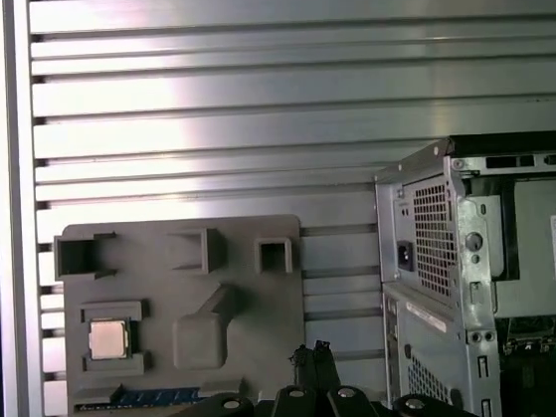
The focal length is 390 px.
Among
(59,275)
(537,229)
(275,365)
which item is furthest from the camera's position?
(275,365)

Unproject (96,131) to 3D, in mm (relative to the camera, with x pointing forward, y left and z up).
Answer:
(376, 171, 72)

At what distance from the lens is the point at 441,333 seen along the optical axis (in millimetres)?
229

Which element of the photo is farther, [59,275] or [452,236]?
[59,275]

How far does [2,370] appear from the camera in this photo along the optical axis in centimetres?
37.8

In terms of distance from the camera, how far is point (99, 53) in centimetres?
38.0

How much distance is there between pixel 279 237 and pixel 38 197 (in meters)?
0.231

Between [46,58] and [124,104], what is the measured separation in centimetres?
8.9

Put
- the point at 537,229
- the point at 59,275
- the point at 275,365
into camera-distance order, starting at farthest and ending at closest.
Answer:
1. the point at 275,365
2. the point at 59,275
3. the point at 537,229

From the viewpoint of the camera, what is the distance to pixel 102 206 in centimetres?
37.4

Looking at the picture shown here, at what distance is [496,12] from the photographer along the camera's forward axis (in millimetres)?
383

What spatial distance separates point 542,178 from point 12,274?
434 mm

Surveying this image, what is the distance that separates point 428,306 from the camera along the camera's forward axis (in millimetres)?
261

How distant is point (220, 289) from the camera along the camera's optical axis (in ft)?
1.125

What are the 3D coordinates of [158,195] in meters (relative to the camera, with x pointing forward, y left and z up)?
(0.374, 0.112, 0.012)

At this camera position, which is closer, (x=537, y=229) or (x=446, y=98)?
(x=537, y=229)

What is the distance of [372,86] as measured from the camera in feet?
1.244

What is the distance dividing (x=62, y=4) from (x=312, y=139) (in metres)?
0.273

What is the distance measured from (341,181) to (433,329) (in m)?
0.172

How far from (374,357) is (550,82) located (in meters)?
0.324

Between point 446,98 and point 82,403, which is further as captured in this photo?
point 446,98

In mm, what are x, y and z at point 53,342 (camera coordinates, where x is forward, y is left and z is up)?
(369, 209, -125)

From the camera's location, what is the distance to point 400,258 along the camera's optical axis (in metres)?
0.341
